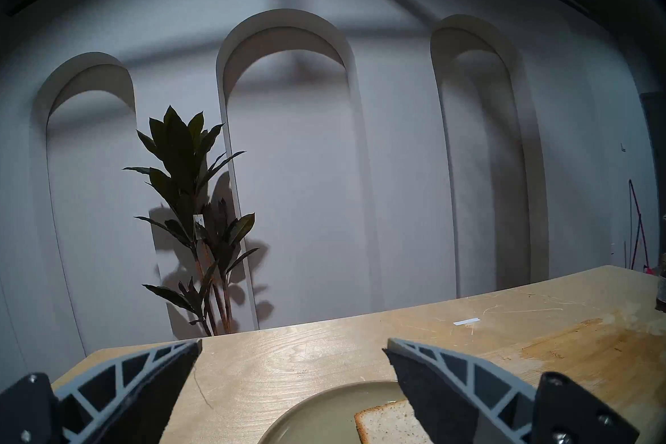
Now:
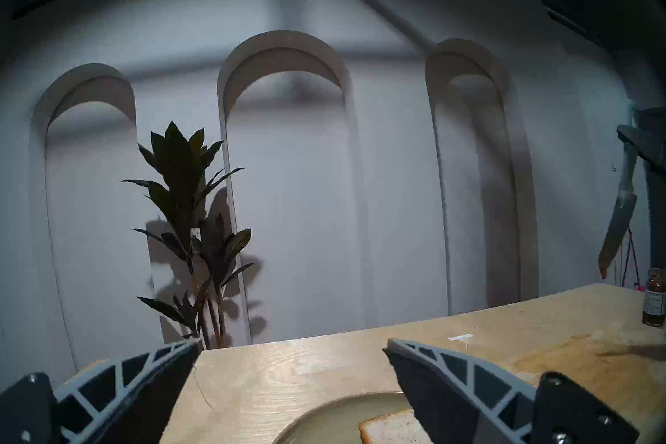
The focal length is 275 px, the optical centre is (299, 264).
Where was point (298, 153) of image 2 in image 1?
[301, 134]
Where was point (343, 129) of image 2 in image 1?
[347, 109]
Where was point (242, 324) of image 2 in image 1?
[249, 309]
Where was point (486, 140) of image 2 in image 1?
[494, 118]
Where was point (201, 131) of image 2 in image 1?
[200, 115]
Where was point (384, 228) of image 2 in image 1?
[390, 210]
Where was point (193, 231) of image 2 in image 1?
[196, 217]
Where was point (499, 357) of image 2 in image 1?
[506, 342]
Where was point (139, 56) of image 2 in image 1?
[136, 42]
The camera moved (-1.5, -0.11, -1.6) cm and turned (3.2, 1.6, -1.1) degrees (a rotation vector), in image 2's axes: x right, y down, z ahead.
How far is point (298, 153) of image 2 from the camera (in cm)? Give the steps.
Match in image 1: (301, 134)
Lens distortion: small
With the camera's turn undone = (301, 134) rotated by (-3.2, -1.6, 1.1) degrees = (296, 152)
Parallax in x = 296 − 298 = -2 px, too small to triangulate
Depth by eye ≈ 174.8 cm
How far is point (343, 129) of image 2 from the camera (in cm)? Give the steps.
Match in image 1: (347, 109)
Lens distortion: too large to triangulate
Depth by eye ≈ 175.8 cm
